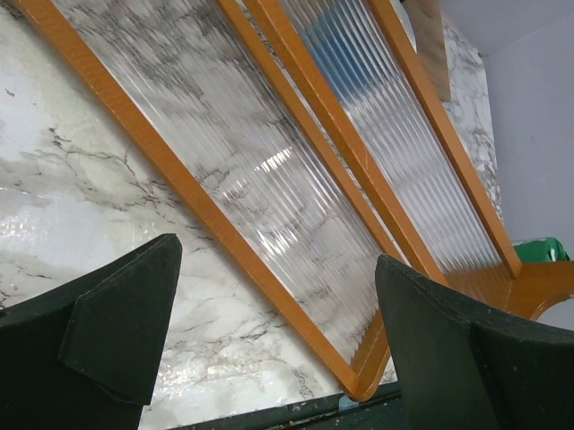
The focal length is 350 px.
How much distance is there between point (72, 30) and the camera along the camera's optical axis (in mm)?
254

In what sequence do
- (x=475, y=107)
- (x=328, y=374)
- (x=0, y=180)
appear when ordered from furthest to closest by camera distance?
(x=475, y=107) → (x=328, y=374) → (x=0, y=180)

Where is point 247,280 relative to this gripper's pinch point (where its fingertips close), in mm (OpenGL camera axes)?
(-35, -41, -193)

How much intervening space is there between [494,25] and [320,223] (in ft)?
2.449

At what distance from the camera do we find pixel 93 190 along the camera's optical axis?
0.268 meters

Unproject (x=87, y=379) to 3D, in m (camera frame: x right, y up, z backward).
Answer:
(-0.048, -0.038, -0.082)

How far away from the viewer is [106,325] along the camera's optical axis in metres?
0.091

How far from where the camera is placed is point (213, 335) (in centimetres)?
31.0

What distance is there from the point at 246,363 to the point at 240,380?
15mm

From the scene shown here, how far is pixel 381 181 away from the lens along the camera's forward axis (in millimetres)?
239

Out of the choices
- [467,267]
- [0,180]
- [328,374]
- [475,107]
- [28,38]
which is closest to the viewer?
[0,180]

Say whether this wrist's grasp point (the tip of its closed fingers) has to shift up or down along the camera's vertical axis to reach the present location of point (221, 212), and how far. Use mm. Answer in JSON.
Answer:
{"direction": "up", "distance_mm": 24}

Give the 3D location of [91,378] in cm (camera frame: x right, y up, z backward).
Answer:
(-4.8, -3.9, -8.4)

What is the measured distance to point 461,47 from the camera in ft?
2.635

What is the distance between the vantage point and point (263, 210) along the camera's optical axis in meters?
0.364

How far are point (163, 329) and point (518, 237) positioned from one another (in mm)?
869

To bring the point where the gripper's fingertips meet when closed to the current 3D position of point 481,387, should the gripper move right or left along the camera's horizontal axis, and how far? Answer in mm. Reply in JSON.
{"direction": "right", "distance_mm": 43}

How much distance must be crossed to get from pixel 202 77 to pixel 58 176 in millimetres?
164

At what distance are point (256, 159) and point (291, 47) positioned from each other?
0.177 metres

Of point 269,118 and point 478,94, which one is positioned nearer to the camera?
point 269,118

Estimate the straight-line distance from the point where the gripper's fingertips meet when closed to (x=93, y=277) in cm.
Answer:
7.0

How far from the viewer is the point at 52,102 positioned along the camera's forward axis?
0.259 metres

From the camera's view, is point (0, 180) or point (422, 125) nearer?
point (0, 180)

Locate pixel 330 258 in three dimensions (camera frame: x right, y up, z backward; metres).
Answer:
(0.049, -0.046, -0.418)

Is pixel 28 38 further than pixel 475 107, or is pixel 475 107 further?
pixel 475 107

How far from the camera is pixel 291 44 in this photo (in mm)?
201

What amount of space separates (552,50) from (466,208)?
2.418 ft
